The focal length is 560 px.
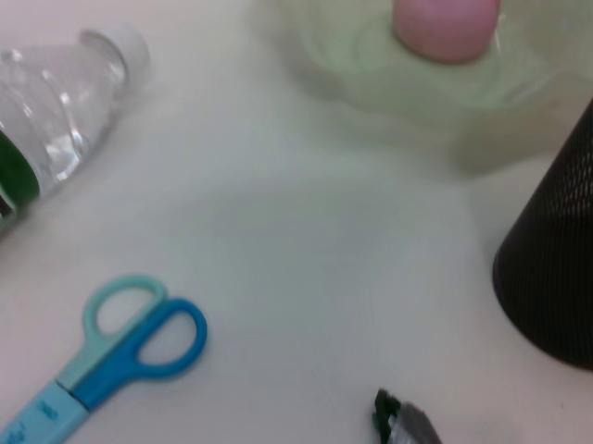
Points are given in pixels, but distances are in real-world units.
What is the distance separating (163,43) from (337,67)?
11.0 centimetres

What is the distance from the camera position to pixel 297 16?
13.54 inches

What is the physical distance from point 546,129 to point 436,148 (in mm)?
67

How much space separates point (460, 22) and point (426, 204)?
0.392 ft

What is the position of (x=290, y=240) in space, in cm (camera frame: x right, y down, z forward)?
(-0.6, 0.8, 26.2)

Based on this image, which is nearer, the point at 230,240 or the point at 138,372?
the point at 138,372

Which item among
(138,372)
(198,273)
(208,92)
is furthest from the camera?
(208,92)

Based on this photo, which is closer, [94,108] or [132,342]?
[132,342]

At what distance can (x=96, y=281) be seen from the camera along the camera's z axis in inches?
9.49

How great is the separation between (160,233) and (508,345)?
16.0cm

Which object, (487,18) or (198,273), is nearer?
(198,273)

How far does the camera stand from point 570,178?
19.3 centimetres

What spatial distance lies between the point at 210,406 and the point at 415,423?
7.5 cm

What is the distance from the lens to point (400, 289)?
25.0 cm

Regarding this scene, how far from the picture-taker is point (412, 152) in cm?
30.5

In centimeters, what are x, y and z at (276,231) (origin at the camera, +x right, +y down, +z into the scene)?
(-1.2, 0.4, 26.5)

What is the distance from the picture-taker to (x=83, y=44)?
269 mm

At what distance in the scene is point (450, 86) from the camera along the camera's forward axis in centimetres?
33.6

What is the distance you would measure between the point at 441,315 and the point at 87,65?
7.73 inches

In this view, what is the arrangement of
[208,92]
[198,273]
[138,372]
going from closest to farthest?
[138,372], [198,273], [208,92]

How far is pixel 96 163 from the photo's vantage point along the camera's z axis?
0.933ft

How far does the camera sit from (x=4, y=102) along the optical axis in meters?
0.23

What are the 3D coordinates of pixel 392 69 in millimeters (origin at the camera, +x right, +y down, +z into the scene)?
(52, -90, 329)
